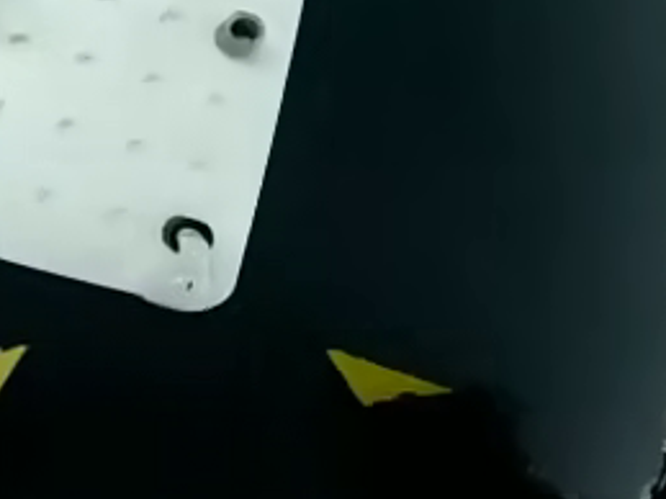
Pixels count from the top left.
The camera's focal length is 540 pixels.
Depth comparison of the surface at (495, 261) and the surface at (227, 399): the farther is the surface at (495, 261).
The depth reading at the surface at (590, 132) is 10.0 inches.
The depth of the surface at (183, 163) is 5.9 inches.
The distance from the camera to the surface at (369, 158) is 7.4 inches.
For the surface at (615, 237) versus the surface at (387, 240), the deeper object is the surface at (615, 237).
